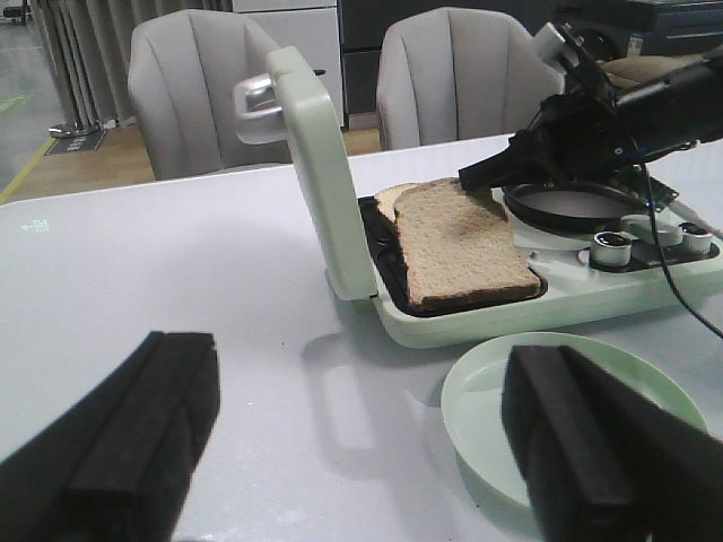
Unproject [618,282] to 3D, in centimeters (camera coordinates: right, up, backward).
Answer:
(22.0, -3.2, -47.9)

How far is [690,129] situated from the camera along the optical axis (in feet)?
1.329

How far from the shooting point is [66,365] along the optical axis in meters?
0.509

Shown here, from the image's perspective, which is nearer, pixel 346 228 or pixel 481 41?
pixel 346 228

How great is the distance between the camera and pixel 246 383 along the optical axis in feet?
1.561

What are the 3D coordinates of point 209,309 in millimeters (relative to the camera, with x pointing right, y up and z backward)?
(-159, -67, -577)

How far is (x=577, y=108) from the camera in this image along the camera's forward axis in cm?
43.2

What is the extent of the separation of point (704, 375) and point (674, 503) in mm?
467

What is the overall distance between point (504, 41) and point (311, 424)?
1233mm

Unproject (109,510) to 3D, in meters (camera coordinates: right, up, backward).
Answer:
(-0.032, -0.033, -0.069)

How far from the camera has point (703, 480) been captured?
0.064 metres

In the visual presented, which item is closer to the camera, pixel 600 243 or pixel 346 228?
pixel 346 228

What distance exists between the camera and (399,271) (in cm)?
51.5

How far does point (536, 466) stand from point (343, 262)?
0.322 m

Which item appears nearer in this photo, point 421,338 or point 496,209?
point 421,338

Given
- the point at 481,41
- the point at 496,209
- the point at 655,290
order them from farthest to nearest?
the point at 481,41, the point at 496,209, the point at 655,290

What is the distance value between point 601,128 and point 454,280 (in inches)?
6.40

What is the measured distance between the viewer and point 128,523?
0.232 feet

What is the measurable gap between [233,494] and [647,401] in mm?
358

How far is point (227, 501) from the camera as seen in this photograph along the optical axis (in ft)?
1.237

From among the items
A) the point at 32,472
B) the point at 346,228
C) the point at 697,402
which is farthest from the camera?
the point at 697,402

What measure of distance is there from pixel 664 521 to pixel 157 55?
5.584 feet

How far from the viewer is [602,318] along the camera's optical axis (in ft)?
1.622
